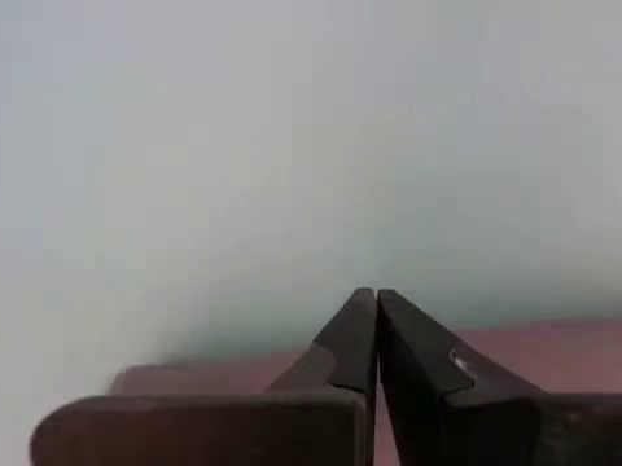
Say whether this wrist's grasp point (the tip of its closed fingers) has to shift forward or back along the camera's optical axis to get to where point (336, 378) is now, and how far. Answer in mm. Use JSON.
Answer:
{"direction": "back", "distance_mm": 47}

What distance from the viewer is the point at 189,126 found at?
18.9 cm

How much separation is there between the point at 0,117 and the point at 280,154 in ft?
0.41

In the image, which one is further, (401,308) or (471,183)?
(471,183)

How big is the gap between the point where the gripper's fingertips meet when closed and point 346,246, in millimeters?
83

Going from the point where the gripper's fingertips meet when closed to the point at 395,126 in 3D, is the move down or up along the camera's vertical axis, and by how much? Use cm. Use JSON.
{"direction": "up", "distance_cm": 6.8}

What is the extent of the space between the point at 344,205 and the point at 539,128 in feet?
0.32

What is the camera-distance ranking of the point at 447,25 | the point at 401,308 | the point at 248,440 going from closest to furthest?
the point at 248,440 < the point at 401,308 < the point at 447,25

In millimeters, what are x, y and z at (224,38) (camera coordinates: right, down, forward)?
(-38, -86, 188)

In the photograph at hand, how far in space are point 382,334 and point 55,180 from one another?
0.17 metres

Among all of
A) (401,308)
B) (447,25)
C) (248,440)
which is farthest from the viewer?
(447,25)

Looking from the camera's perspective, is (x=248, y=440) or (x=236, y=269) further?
(x=236, y=269)

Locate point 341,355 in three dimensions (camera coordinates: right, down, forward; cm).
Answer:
(0.5, 2.0, 6.9)

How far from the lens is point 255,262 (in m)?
0.19

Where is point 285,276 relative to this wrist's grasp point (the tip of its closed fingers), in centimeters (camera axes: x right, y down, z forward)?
(-2.8, -0.1, 8.3)

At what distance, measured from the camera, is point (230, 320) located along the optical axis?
7.58 inches

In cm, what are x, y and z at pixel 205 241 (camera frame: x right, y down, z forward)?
(-4.7, 0.4, 19.1)

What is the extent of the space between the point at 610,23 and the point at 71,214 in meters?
0.26

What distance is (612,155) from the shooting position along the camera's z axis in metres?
0.18

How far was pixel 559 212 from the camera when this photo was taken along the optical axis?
186 mm

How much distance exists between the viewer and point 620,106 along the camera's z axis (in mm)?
183

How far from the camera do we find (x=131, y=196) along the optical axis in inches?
7.53

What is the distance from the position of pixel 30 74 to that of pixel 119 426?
20.6 centimetres

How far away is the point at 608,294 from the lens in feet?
0.61

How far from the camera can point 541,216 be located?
0.19 m

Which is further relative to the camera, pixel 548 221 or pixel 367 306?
pixel 548 221
